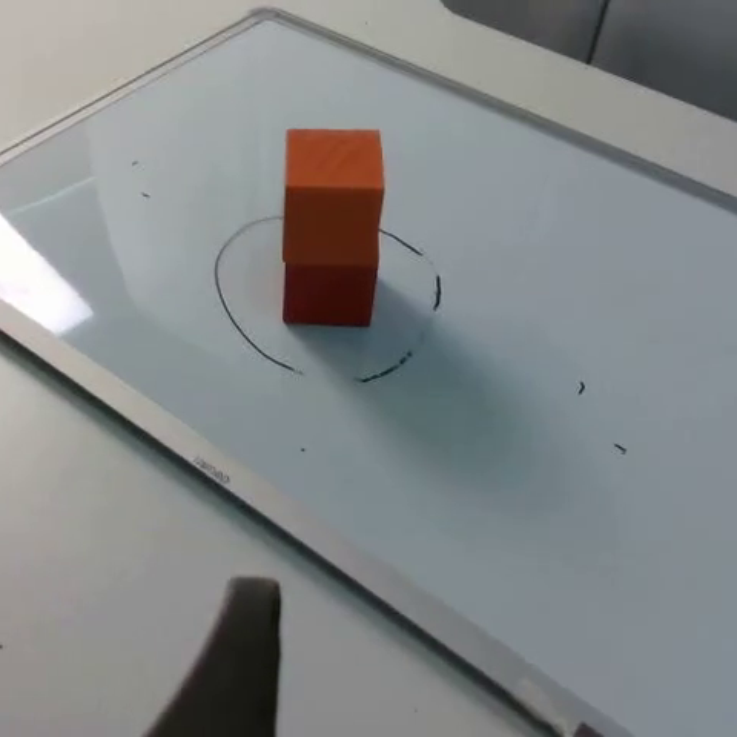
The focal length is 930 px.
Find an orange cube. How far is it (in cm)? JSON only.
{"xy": [335, 168], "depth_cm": 46.1}
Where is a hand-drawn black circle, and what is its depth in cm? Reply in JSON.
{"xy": [396, 238], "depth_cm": 57.9}
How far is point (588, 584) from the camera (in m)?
0.423
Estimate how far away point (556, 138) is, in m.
0.659
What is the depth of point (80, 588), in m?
0.423
